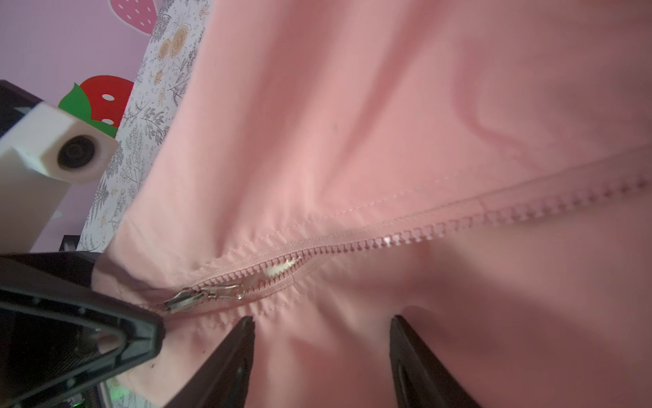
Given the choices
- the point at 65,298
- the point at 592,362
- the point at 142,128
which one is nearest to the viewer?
the point at 592,362

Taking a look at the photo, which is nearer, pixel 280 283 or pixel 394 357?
pixel 394 357

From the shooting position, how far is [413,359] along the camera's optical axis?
72 millimetres

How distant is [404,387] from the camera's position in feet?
0.267

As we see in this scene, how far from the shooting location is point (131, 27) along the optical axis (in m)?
0.373

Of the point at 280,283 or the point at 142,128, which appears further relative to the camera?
the point at 142,128

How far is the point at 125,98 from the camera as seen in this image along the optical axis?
1.318 feet

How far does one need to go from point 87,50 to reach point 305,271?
1.652ft

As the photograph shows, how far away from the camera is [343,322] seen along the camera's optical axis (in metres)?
0.111

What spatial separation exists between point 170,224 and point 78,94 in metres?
0.450

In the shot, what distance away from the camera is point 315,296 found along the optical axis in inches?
4.59

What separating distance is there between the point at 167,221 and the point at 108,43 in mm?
456

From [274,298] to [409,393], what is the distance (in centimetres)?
7.2

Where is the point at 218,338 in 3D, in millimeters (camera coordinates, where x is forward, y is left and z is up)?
(132, 62, -72)

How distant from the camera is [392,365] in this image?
3.56 inches

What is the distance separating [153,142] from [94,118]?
219 millimetres

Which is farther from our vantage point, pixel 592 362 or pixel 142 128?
pixel 142 128

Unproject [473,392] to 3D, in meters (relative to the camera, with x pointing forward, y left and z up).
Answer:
(0.087, -0.055, -0.065)

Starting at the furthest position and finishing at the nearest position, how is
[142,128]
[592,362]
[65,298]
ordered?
[142,128]
[65,298]
[592,362]

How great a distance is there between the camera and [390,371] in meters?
0.101

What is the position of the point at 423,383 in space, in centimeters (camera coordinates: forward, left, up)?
(6.6, -2.7, -4.7)

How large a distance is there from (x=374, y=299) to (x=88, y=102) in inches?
21.03

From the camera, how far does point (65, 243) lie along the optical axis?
399 mm
